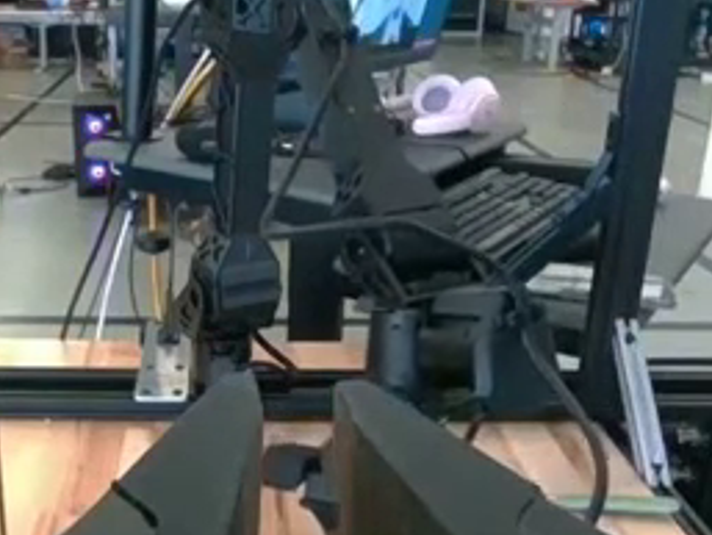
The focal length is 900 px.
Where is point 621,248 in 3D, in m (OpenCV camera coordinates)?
(0.203, -0.015, 0.739)

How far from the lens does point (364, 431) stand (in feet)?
0.301

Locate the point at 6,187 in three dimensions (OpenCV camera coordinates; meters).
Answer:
(-1.427, -0.329, 3.502)

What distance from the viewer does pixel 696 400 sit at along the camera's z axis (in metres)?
0.862

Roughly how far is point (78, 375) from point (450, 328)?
13.03 inches

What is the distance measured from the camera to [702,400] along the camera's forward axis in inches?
33.93

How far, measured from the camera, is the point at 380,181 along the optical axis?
0.566 m

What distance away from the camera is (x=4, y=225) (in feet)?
10.373

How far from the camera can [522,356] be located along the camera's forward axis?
0.547 metres

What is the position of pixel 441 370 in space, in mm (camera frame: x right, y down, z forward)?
(48, 60, 546)

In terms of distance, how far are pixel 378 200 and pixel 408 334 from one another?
0.292 ft

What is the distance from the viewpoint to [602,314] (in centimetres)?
76.0

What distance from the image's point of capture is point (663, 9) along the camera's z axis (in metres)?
0.673

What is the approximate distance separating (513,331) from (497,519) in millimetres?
474

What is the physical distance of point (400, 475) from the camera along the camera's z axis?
0.269 ft
